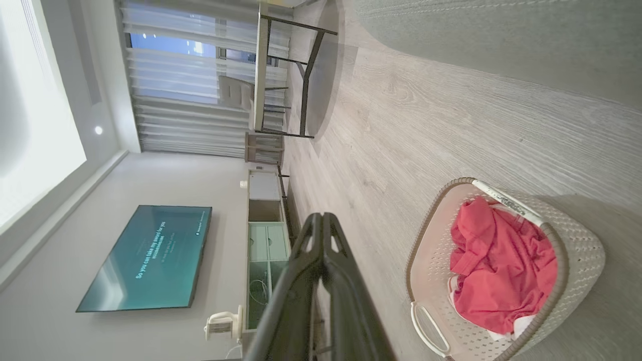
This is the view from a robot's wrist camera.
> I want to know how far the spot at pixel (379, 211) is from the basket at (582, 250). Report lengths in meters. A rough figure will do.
The distance from the spot at pixel (379, 211) to the basket at (582, 250) is 0.7 m.
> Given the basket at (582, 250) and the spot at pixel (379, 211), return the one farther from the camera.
In terms of distance to the camera, between the basket at (582, 250) and the spot at pixel (379, 211) the larger belongs to the spot at pixel (379, 211).
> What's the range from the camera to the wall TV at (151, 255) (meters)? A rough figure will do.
Looking through the camera, the wall TV at (151, 255) is about 2.2 m away.
